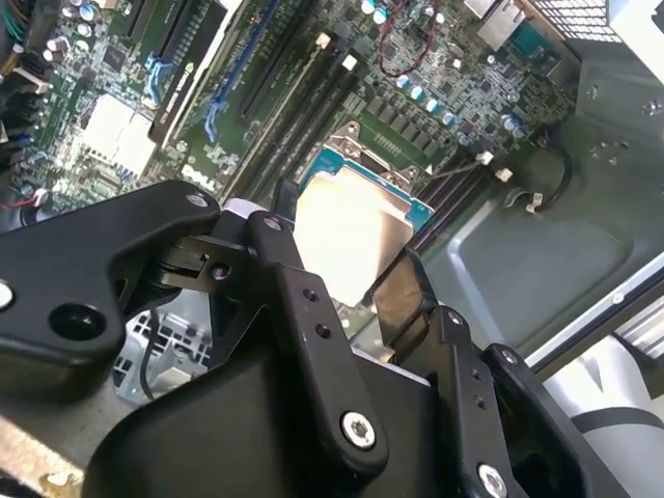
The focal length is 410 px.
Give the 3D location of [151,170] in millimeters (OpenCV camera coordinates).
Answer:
(-134, -58, 305)

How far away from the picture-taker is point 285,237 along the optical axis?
0.108 meters

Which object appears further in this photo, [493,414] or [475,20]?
[475,20]

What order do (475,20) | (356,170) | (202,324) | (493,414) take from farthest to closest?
(202,324)
(475,20)
(356,170)
(493,414)

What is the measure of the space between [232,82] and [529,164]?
0.217 m

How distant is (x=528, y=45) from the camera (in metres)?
0.259

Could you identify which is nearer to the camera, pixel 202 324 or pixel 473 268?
pixel 473 268

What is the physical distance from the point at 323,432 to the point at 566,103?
12.03 inches

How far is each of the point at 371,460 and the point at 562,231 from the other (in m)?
0.230

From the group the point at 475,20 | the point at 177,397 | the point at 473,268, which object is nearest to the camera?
the point at 177,397

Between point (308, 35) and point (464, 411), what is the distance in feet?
0.817

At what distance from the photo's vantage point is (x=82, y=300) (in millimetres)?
62

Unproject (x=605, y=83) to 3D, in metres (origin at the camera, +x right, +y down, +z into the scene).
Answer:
(0.141, -0.085, 0.208)

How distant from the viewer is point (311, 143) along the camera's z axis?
293mm

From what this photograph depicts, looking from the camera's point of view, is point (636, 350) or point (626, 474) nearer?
point (626, 474)

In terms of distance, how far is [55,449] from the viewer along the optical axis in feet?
0.171

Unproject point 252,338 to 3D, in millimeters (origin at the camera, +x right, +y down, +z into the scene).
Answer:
(-17, 20, 90)

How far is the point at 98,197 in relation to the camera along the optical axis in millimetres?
315

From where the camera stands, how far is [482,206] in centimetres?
32.1

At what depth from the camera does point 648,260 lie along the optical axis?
17.7 centimetres

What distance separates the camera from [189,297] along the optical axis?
1.264 feet

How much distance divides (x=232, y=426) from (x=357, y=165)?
9.2 centimetres

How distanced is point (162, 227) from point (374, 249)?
79 mm
